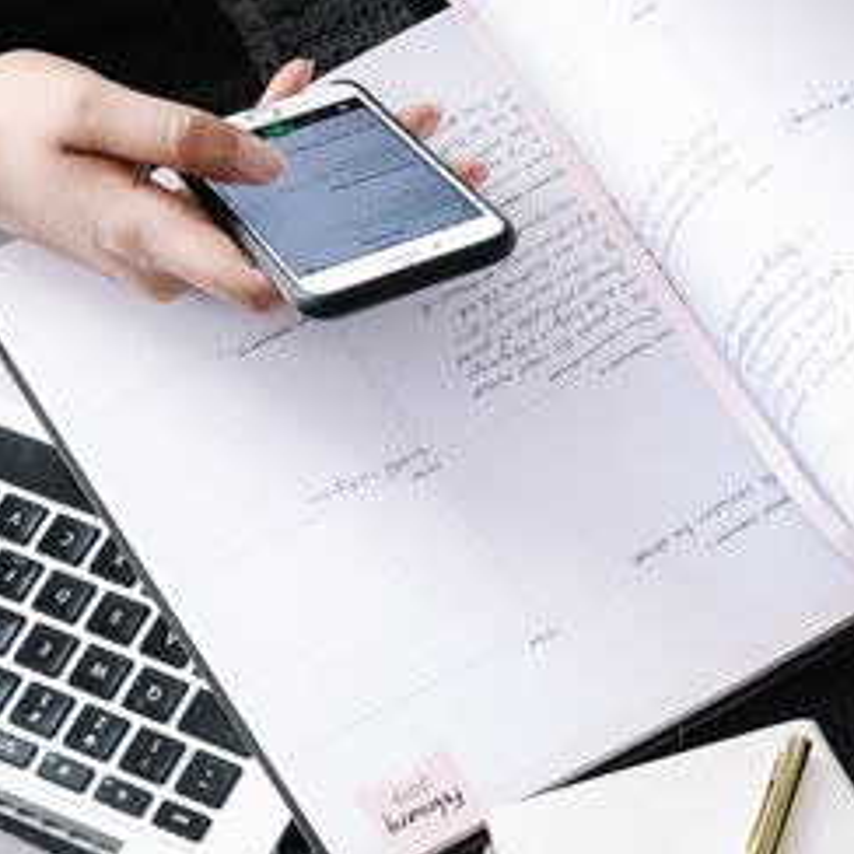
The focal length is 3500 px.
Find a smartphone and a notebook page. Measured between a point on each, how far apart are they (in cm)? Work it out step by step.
Smartphone: at (351, 204), depth ≈ 121.0 cm
Notebook page: at (432, 498), depth ≈ 119.4 cm
Gap across the image ≈ 10.5 cm
Depth gap = 121.0 − 119.4 = 1.6 cm
Total distance = √(gap across the image² + depth gap²) = √(10.5² + 1.6²) = 10.6 cm
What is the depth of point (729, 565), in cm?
118.8
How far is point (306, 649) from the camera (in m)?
1.16
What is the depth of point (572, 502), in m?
1.20
